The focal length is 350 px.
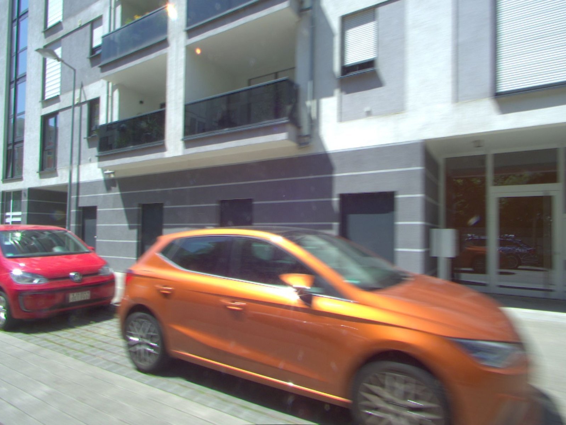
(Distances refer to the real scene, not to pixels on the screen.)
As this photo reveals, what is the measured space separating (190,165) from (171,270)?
6817 mm

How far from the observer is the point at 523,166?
395 inches

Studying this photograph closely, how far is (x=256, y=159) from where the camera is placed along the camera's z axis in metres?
8.67

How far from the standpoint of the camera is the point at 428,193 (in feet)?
23.5

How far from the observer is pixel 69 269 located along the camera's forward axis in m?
5.43

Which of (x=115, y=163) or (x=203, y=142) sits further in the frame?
(x=115, y=163)

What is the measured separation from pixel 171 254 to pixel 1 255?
3.50m

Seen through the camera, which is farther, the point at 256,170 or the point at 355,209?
the point at 256,170

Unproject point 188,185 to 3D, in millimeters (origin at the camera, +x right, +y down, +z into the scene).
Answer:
(-2658, -731, 9842)

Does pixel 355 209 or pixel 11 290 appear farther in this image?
pixel 355 209

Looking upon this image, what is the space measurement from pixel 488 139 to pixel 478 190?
15.2 feet

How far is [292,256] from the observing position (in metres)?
2.76

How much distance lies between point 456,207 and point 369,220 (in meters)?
5.92

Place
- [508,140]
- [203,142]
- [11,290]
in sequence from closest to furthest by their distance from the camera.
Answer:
[11,290] → [508,140] → [203,142]

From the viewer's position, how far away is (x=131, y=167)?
11.1m

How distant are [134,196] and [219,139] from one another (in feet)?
14.0

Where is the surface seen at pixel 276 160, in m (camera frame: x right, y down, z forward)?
(-0.16, -1.20, 8.29)

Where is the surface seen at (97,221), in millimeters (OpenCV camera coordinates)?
(-6405, 304, 12043)

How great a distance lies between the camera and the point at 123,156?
10.6 metres

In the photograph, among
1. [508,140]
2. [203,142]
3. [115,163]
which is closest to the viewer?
[508,140]

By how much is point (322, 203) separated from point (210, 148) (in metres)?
3.18

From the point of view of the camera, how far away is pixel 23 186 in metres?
15.2

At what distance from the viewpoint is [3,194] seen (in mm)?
16284
